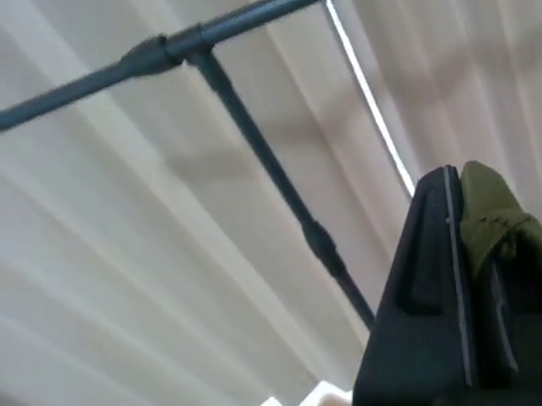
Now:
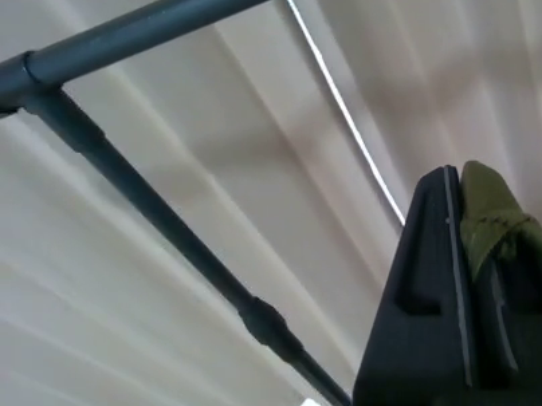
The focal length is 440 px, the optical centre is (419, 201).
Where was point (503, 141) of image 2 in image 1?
[492, 120]
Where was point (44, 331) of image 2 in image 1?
[91, 311]
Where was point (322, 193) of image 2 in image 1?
[344, 171]
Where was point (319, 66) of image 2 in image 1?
[350, 59]
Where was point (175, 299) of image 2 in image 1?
[210, 277]
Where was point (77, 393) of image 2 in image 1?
[109, 379]
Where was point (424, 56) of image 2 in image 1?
[429, 52]
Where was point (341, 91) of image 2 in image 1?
[367, 78]
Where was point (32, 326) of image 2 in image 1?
[81, 306]
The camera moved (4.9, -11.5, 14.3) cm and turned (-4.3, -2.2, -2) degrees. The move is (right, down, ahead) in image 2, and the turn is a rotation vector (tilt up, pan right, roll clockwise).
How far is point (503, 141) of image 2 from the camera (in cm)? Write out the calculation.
Match in image 1: (492, 120)
Lens distortion: small
Corrected for the turn = (492, 120) rotated by (4.3, 2.2, 2) degrees = (514, 88)
Shift in y = 88 - 141 = -53 px
Pixels from centre = 88 - 201 = -113 px
Depth = (focal length * move down - pixels from centre * move ahead) / shift = (440 * (-11.5) - (-113) * 14.3) / (-53) = (-5060 - (-1615.9)) / (-53) = -3444.1 / (-53) = 65.0 cm
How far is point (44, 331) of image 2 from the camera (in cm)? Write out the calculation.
Match in image 1: (91, 311)
Lens distortion: small
Corrected for the turn = (91, 311) rotated by (4.3, 2.2, 2) degrees = (118, 263)
Shift in x = 118 - 44 = 74 px
Pixels from centre = 118 - 419 = -301 px
Depth = (focal length * move right - pixels from centre * move ahead) / shift = (440 * 4.9 - (-301) * 14.3) / 74 = (2156 - (-4304.3)) / 74 = 6460.3 / 74 = 87.3 cm
